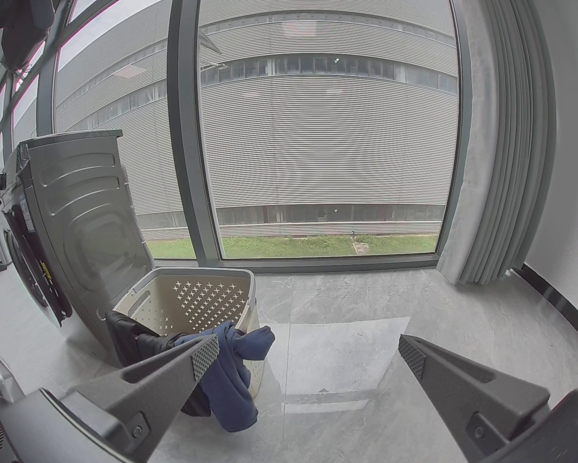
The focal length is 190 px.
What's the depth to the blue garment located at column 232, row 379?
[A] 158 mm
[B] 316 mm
[B] 316 mm
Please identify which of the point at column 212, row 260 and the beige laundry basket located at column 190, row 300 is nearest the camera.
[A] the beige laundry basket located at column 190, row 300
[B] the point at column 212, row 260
[A] the beige laundry basket located at column 190, row 300
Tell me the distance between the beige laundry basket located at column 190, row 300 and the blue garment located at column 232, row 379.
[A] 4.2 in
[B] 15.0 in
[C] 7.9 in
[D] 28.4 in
[B] 15.0 in
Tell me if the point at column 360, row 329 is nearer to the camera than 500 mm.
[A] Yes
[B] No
[B] No
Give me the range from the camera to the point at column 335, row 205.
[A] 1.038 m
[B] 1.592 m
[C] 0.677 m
[A] 1.038 m
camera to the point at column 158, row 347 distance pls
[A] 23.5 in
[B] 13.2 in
[B] 13.2 in
